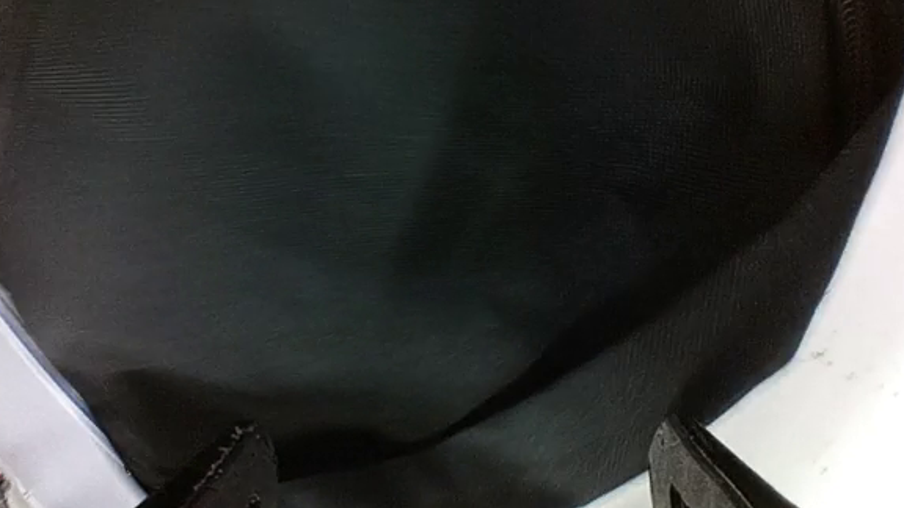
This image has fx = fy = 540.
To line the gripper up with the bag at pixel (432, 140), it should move 1 centimetre to the left and 3 centimetres up.
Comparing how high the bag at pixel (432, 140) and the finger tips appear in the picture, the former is higher.
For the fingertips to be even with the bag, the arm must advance 7 centimetres.
